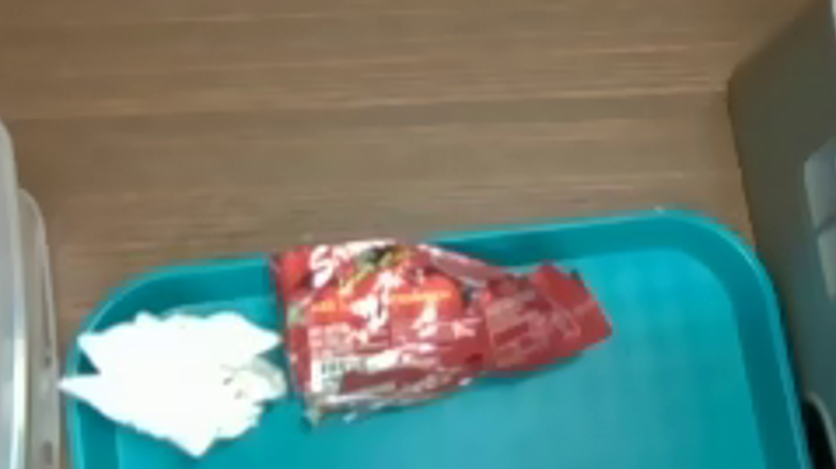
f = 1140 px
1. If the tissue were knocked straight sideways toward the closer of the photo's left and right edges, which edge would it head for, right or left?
left
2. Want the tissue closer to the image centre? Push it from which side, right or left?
left
